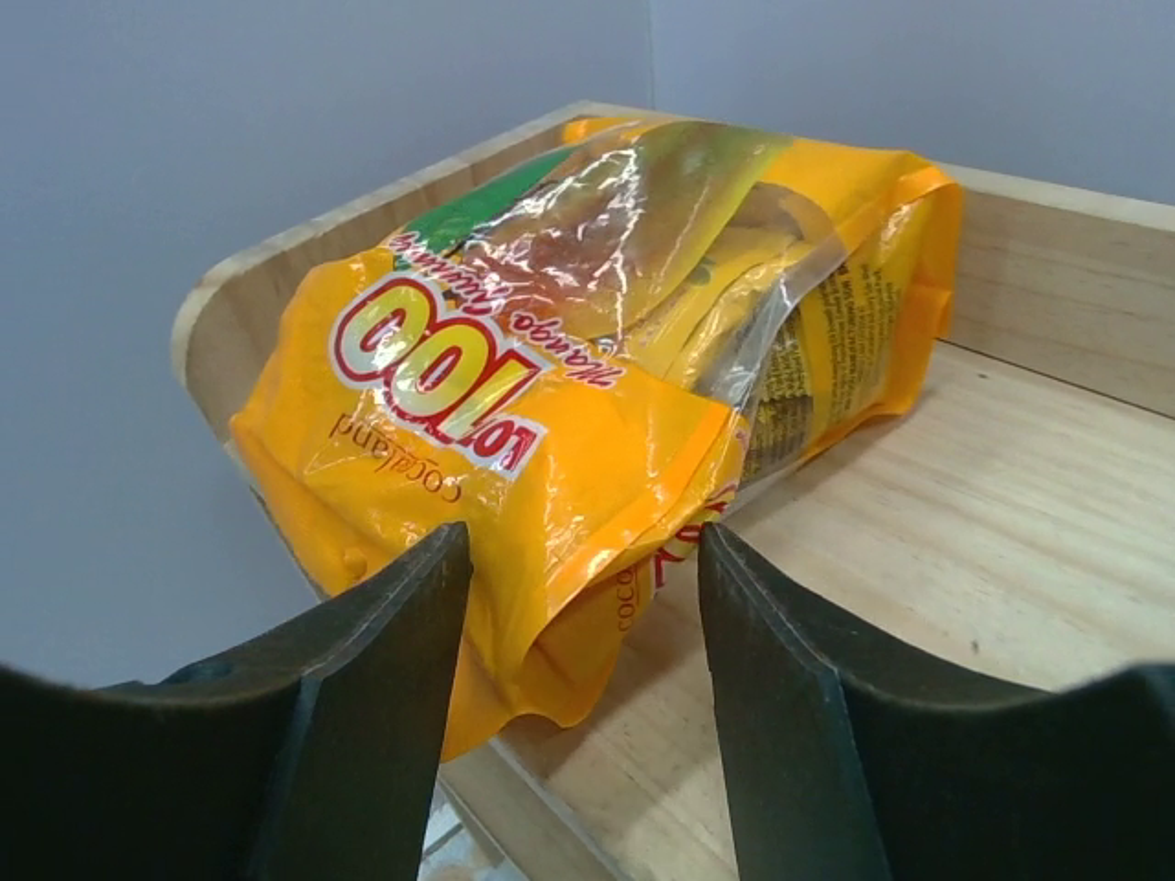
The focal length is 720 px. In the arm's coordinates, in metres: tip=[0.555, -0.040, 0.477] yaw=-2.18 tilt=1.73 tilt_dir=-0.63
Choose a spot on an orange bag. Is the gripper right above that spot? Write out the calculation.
Orange bag: pixel (540, 368)
Where the gripper would land: (581, 541)
Error right in the picture ≈ -0.004 m
Error up in the picture ≈ 0.024 m
Picture right, in the arm's axes = (cos(yaw), sin(yaw)) = (cos(-2.18), sin(-2.18)) = (-0.572, -0.820)
Picture up, in the arm's axes = (-sin(yaw), cos(yaw)) = (0.820, -0.572)
Move = error right × picture right + error up × picture up = -0.004 × (-0.572, -0.820) + 0.024 × (0.820, -0.572) = (0.022, -0.010) m
Goal = tip + move = (0.555, -0.040) + (0.022, -0.010) = (0.577, -0.050) m
Length of the move = √(0.022² + (-0.010)²) = 0.024 m
Lined up (within 0.02 m)? 0.024 ≥ 0.02, so no
